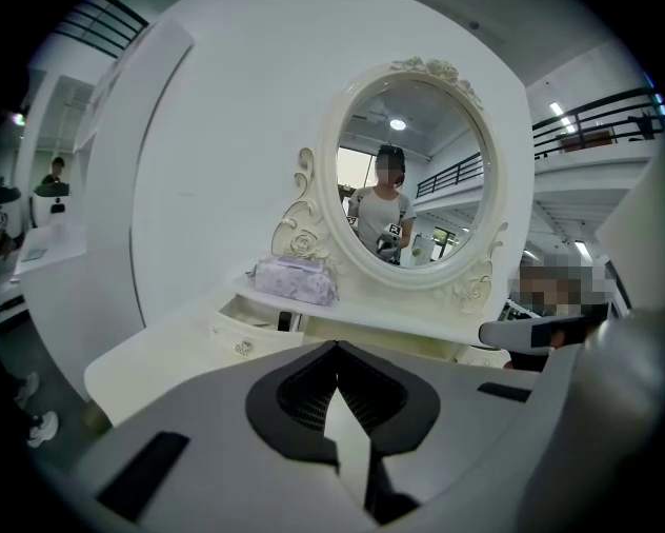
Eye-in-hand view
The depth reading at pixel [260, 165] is 35 cm.
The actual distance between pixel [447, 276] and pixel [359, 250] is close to 25 cm.
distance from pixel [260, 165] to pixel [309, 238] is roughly 24 cm
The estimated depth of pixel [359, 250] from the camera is 37 cm.
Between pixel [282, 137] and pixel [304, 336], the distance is 49 cm.
